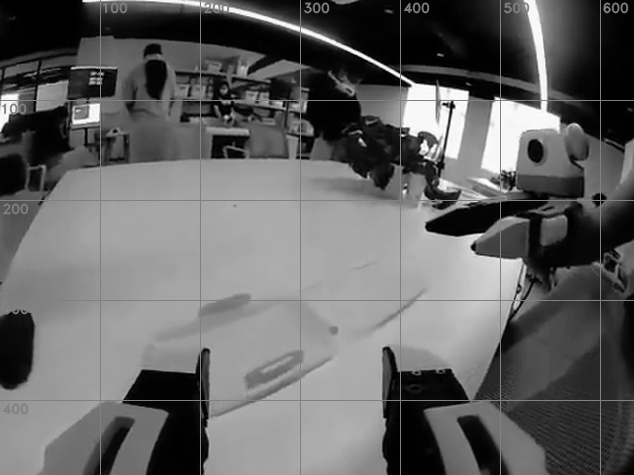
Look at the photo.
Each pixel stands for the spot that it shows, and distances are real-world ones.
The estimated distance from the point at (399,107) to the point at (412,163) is 5746 mm.
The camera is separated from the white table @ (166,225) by 452 mm.
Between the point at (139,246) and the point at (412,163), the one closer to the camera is the point at (139,246).
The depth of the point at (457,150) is 4942 mm.
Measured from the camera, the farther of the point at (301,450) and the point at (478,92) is the point at (478,92).
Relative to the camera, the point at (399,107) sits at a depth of 5579 mm.
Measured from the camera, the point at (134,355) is 194 mm away.
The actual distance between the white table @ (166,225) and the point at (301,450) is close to 448 mm.
